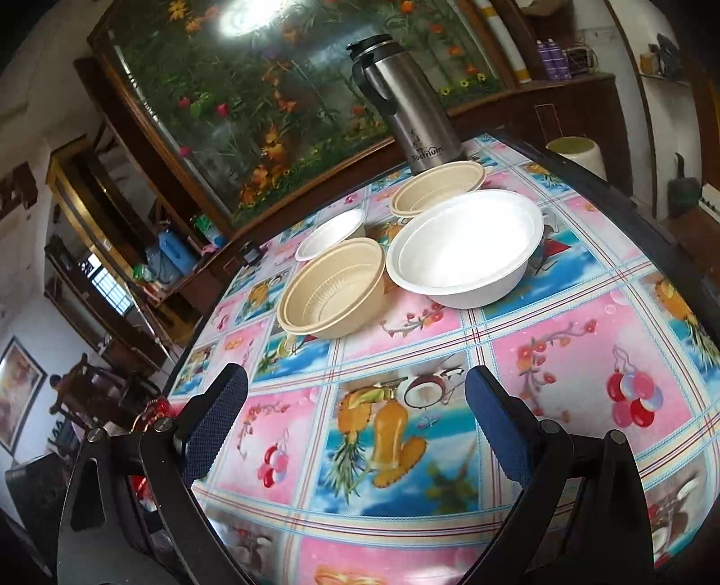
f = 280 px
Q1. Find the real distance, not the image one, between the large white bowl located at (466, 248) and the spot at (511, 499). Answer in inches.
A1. Roughly 9.6 in in a straight line.

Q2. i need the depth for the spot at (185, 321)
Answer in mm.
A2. I'd say 2030 mm.

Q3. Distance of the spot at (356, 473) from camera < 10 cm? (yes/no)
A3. no

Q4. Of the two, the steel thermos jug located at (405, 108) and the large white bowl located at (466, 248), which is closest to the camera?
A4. The large white bowl is nearer the lens.

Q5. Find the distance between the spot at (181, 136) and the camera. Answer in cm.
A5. Approximately 120.0 cm.

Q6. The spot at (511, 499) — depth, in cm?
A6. Its depth is about 10.5 cm.

